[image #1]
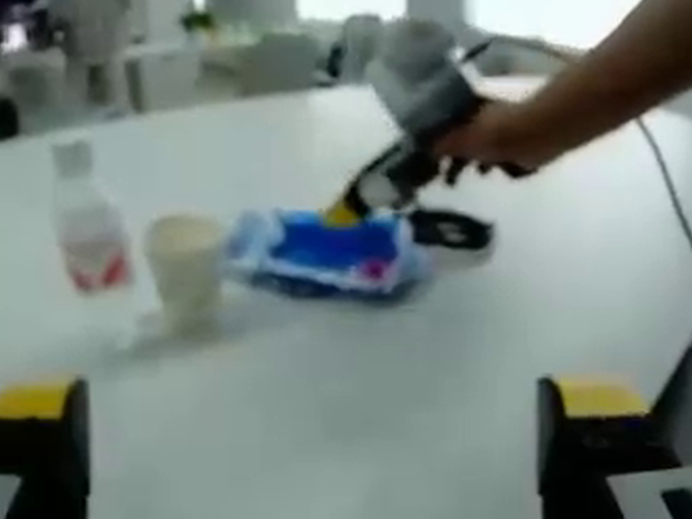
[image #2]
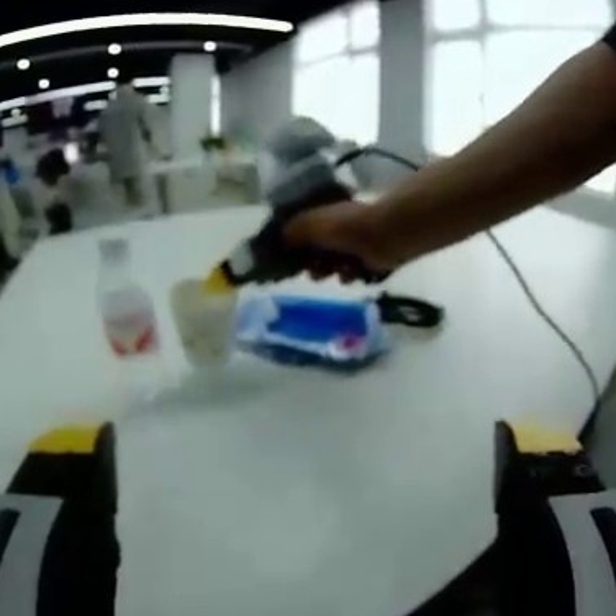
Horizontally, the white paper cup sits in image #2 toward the left.
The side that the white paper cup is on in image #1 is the left.
